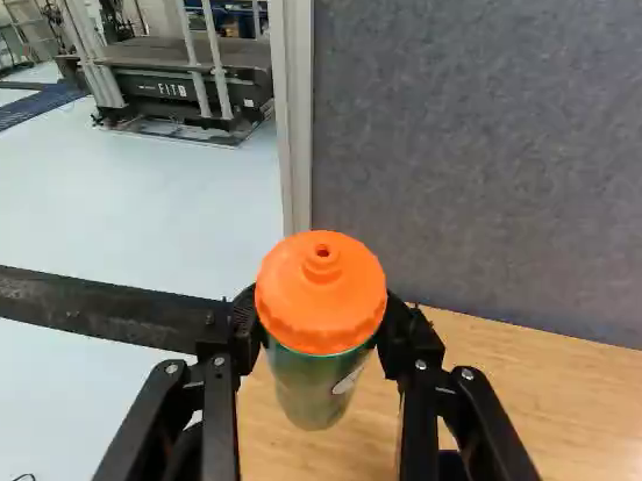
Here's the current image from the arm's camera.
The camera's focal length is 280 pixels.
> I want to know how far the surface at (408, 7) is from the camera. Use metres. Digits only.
0.267
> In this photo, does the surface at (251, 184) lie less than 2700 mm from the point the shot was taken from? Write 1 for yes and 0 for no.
1
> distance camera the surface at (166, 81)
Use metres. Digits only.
2.289
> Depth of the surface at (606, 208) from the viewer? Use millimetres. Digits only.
344
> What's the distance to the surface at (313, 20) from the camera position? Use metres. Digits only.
0.284
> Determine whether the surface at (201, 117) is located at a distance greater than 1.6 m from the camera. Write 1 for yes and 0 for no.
1
